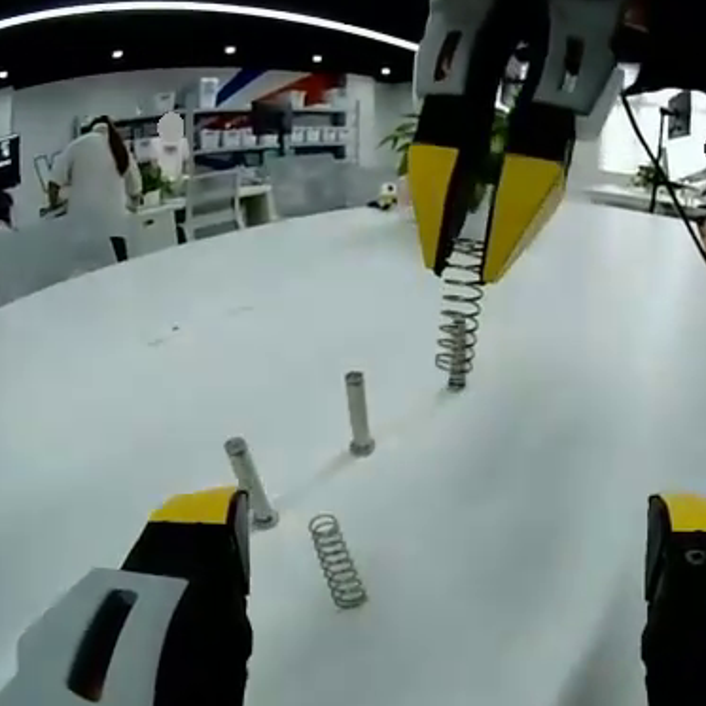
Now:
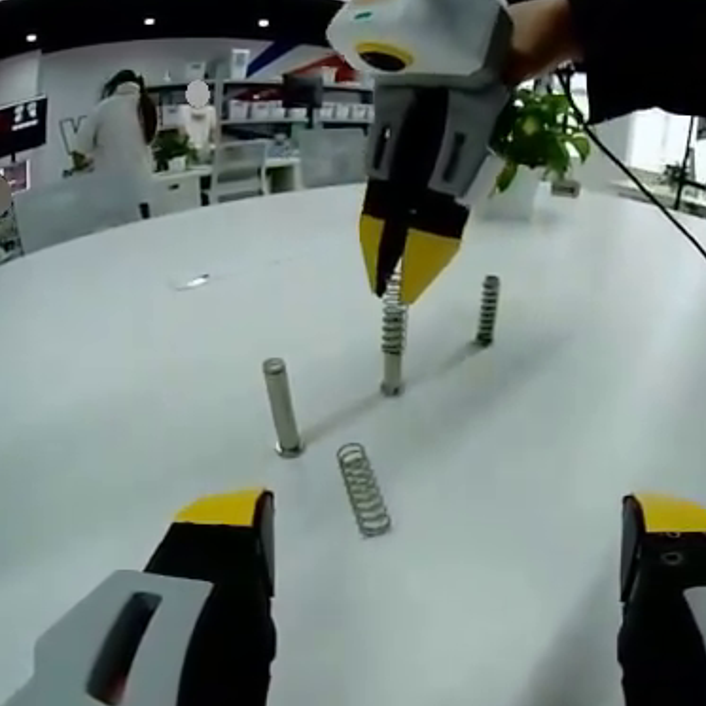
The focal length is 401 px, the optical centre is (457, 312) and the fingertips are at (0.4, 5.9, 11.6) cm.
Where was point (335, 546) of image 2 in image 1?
[310, 616]
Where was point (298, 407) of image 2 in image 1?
[265, 481]
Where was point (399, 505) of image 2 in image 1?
[375, 572]
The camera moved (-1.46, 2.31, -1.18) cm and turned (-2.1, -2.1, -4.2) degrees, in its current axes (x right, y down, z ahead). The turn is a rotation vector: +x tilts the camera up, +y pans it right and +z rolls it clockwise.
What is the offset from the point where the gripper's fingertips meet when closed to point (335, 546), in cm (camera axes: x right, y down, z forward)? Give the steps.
Match in image 1: (310, 616)
Lens distortion: too large to triangulate
Depth ≈ 15.3 cm
Right of the camera ≈ -5.5 cm
Down from the camera ≈ 10.5 cm
From the fingertips = (right, down, depth) − fingertips = (-5.5, 10.5, 15.3) − (0.4, 5.9, 11.6) = (-5.9, 4.6, 3.7) cm
Between the fingers? no
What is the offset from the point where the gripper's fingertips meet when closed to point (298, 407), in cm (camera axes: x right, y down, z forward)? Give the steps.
Match in image 1: (265, 481)
Lens distortion: too large to triangulate
Depth ≈ 24.0 cm
Right of the camera ≈ -10.3 cm
Down from the camera ≈ 6.2 cm
From the fingertips = (right, down, depth) − fingertips = (-10.3, 6.2, 24.0) − (0.4, 5.9, 11.6) = (-10.7, 0.3, 12.4) cm
Between the fingers? no
